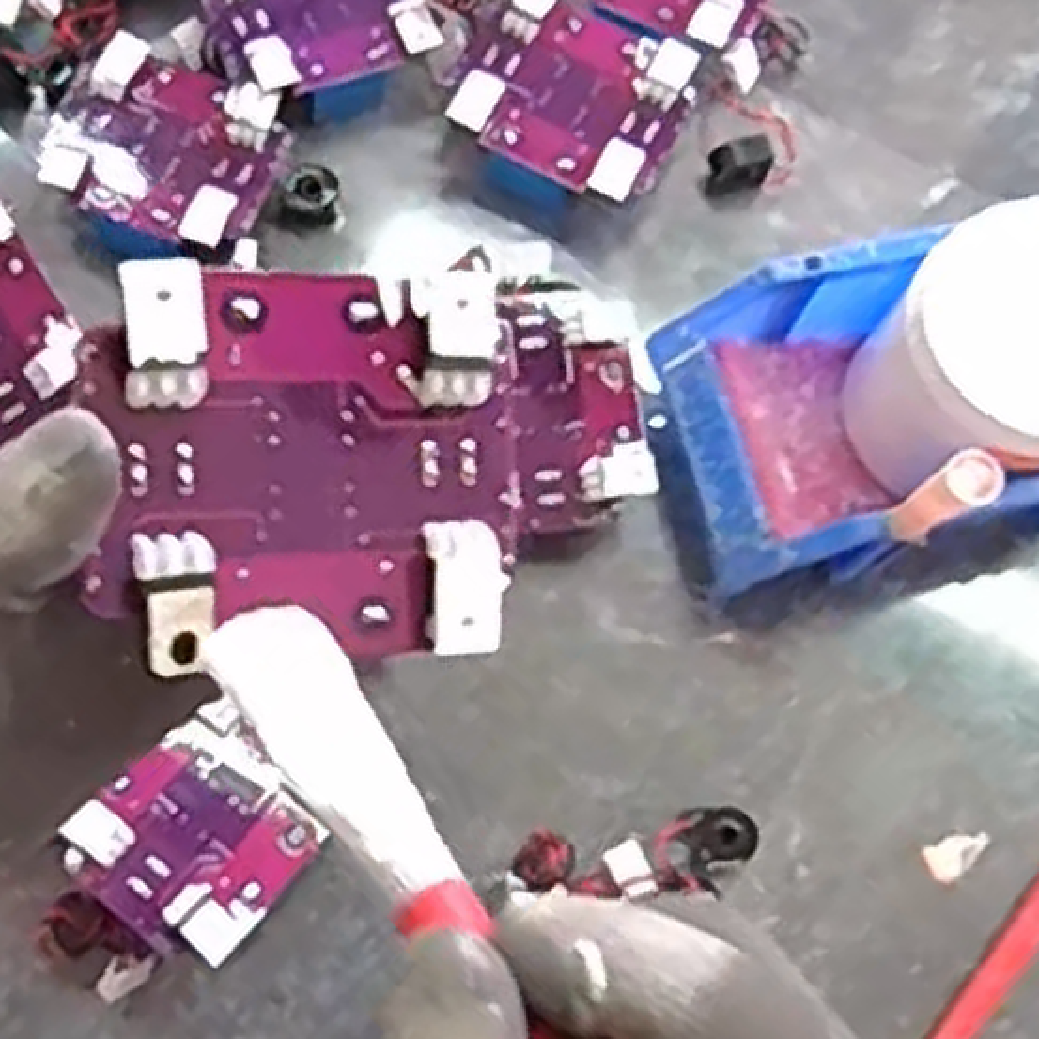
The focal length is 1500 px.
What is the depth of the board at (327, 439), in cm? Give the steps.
Opposite edges: (81, 405), (509, 405)
Actual size ~ 8.9 cm
Size in the image = 509 - 81 = 428 px
Depth = focal length * actual size / size in the image = 1500 * 8.9 / 428 = 31.2 cm
